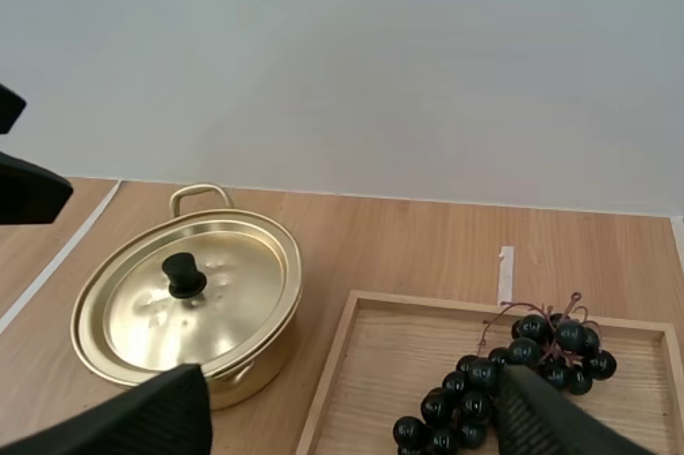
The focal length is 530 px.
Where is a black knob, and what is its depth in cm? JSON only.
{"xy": [188, 281], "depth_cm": 37.6}
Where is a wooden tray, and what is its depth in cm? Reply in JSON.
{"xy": [396, 346], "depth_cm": 42.2}
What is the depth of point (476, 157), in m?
0.508
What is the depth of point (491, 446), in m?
0.360
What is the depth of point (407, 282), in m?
0.481
